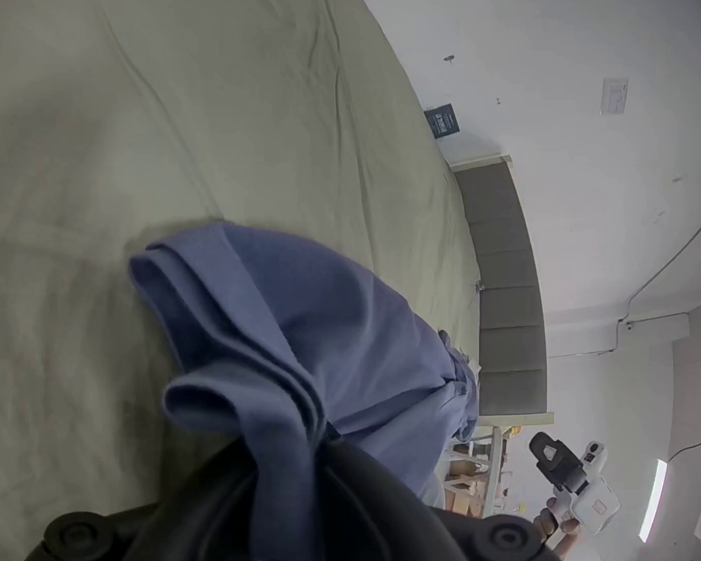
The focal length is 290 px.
Input: What depth would a depth sensor at the camera report for point x=501, y=203 (cm)?
Output: Seen from the camera, point x=501, y=203 lies at a depth of 122 centimeters.
Input: please estimate depth for point x=536, y=283
(in cm)
Output: The photo places point x=536, y=283 at a depth of 106 centimeters.
Input: In the actual world, point x=482, y=285 is how far from point x=504, y=388 (cm)?
Output: The Euclidean distance from point x=482, y=285 to point x=504, y=388 measures 42 centimeters.
Input: closest to cam between point x=482, y=285 and point x=486, y=423?
Output: Measured from the camera, the closer of point x=482, y=285 and point x=486, y=423 is point x=486, y=423.
